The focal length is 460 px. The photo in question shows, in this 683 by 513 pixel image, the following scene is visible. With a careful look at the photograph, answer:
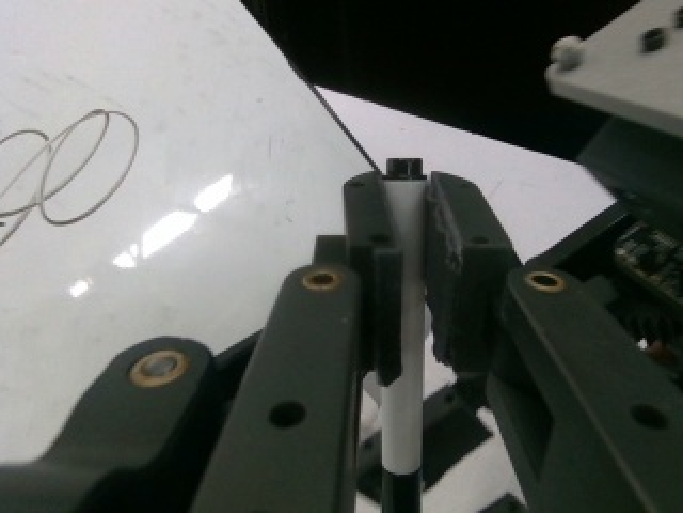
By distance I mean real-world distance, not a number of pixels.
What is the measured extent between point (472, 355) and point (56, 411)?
146 mm

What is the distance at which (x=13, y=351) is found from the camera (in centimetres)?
16.4

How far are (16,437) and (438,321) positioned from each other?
0.145 metres

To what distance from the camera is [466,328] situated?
0.303 feet

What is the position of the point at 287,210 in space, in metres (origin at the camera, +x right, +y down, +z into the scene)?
(-0.027, -0.023, 0.234)

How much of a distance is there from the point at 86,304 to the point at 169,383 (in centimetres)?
13.6

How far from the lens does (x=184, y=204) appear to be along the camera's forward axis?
0.683ft

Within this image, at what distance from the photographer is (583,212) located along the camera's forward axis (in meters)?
0.358

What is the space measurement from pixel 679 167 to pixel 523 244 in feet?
0.875

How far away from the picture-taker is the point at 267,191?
0.760 feet

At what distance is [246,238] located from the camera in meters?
0.219

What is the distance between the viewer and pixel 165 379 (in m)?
0.064

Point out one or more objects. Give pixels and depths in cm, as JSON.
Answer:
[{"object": "white marker", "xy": [402, 426], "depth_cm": 13.8}]

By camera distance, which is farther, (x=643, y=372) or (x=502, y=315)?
(x=502, y=315)

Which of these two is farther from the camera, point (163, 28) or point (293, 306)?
point (163, 28)

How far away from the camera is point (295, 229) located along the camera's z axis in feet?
0.765

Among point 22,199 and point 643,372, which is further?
point 22,199

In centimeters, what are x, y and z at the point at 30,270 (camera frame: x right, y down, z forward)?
(-11.1, 0.5, 17.3)
